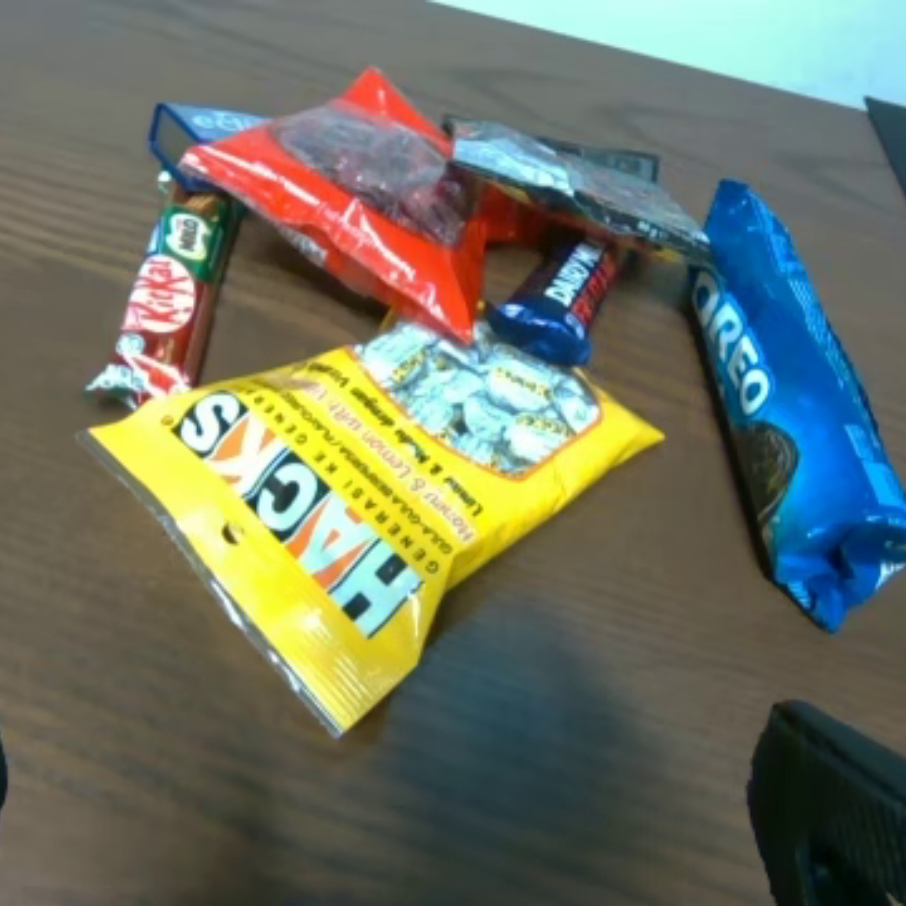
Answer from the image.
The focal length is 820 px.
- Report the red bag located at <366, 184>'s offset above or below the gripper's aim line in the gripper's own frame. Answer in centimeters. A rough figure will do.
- The up/down offset of the red bag located at <366, 184> from the tool axis, in the gripper's frame, is 3 cm up.
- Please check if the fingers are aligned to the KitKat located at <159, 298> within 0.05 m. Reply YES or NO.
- NO.
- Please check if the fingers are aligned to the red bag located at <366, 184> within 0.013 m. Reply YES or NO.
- NO.
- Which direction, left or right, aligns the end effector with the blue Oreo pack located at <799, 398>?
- Should be right.
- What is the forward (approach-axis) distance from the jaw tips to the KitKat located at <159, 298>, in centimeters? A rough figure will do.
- 21 cm forward.
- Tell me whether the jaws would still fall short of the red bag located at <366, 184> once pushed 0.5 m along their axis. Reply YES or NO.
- NO.
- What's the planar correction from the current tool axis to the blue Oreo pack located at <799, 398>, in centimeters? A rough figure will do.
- It's 14 cm right and 3 cm down in the gripper's frame.
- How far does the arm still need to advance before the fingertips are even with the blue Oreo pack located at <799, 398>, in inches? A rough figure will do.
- Close to 7 in.
